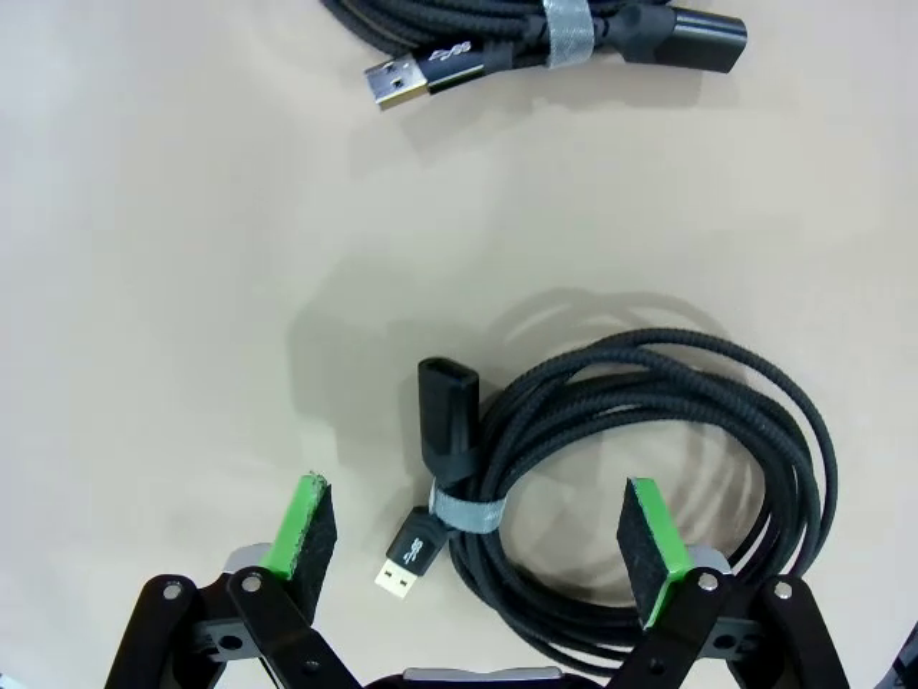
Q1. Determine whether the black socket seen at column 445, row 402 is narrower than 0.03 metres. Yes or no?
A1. yes

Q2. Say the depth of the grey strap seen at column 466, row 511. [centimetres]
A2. 14.7

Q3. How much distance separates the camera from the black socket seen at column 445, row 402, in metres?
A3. 0.133

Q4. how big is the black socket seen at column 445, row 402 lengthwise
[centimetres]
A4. 3.7

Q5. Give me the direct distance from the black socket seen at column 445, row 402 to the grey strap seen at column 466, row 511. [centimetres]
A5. 3.6

